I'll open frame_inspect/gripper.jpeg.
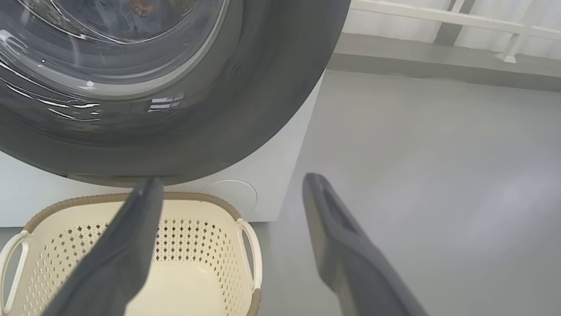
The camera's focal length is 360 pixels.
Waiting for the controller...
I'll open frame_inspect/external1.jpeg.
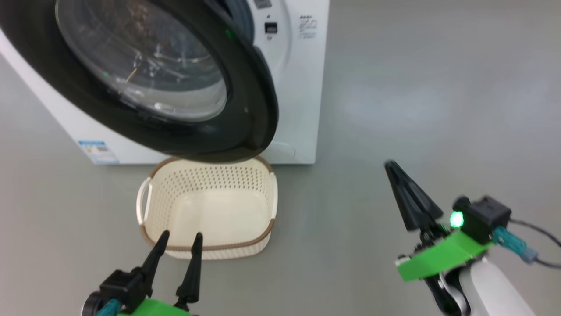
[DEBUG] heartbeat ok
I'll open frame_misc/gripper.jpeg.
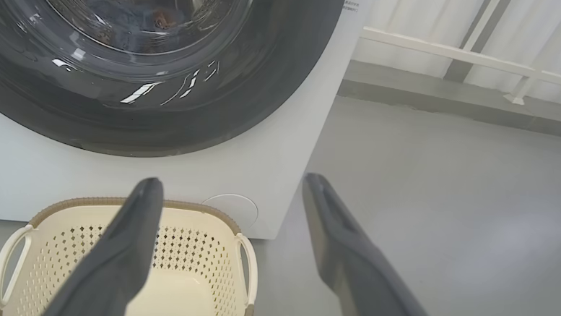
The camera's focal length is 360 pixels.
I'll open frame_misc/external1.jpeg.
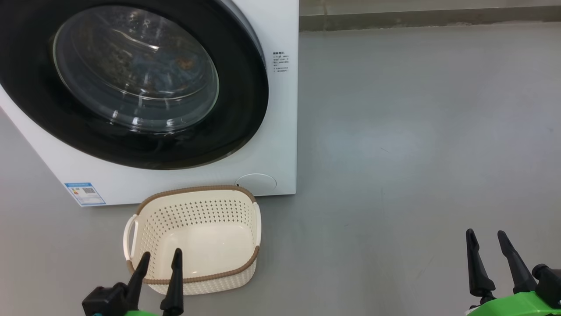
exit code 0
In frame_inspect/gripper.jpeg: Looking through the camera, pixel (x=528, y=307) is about 66.1 cm away.
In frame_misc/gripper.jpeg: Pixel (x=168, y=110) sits 41.7 cm from the camera.
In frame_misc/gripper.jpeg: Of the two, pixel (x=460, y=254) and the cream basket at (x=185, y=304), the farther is pixel (x=460, y=254).
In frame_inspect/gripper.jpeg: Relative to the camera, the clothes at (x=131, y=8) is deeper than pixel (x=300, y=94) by 6.6 cm.
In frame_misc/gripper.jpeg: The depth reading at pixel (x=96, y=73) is 40.9 cm.
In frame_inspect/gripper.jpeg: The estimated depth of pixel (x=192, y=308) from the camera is 52.3 cm.
